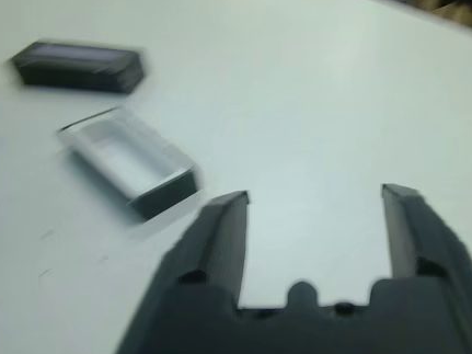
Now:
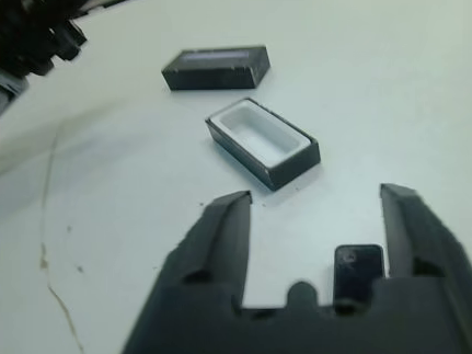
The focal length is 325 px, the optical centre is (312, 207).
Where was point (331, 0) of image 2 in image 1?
[223, 10]
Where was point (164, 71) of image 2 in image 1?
[12, 61]
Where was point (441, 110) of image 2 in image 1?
[323, 142]
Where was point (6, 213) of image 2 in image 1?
out of view
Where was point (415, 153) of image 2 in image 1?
[297, 184]
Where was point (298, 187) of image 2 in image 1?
[173, 216]
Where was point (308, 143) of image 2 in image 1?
[188, 167]
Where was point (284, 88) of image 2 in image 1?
[164, 99]
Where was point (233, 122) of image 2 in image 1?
[96, 135]
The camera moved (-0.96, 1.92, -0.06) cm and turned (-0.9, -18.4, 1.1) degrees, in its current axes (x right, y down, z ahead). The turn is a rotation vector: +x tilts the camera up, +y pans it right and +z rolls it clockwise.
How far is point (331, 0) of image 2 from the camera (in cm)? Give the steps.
Same point in image 1: (223, 10)
Lens distortion: small
With the camera's turn undone = (223, 10) rotated by (0.9, 18.4, -1.1) degrees = (326, 11)
Disparity in y = 11 - 0 = 11 px
Pixels from centre = 11 - 207 = -196 px
Depth = (focal length * move down - pixels from centre * move ahead) / disparity = (325 * 1.92 - (-196) * (-0.06)) / 11 = (624 - 11.76) / 11 = 612.24 / 11 = 55.7 cm
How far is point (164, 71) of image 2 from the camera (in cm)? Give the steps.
Same point in image 1: (12, 61)
Lens distortion: too large to triangulate
Depth: about 38.0 cm
